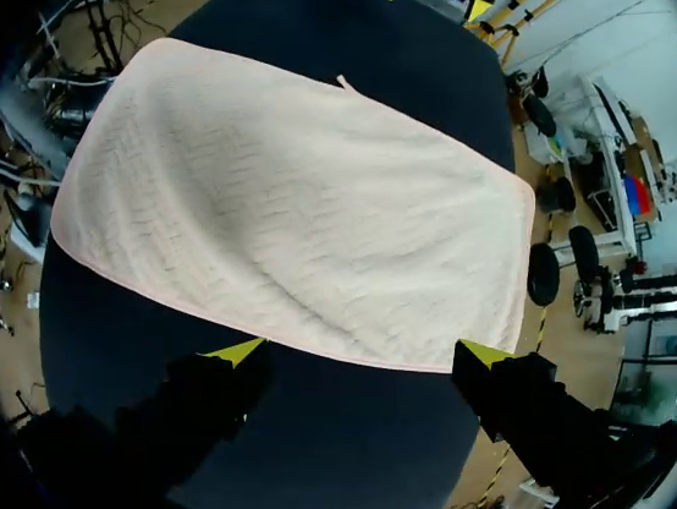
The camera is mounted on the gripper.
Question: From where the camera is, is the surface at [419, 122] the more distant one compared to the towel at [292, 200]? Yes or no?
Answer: Yes.

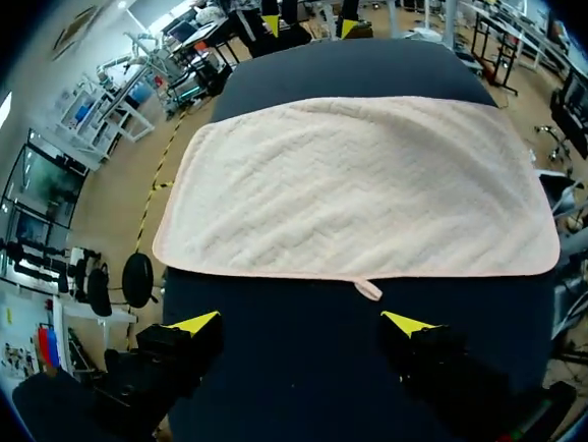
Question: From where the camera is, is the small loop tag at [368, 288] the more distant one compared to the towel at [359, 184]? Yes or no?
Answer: No.

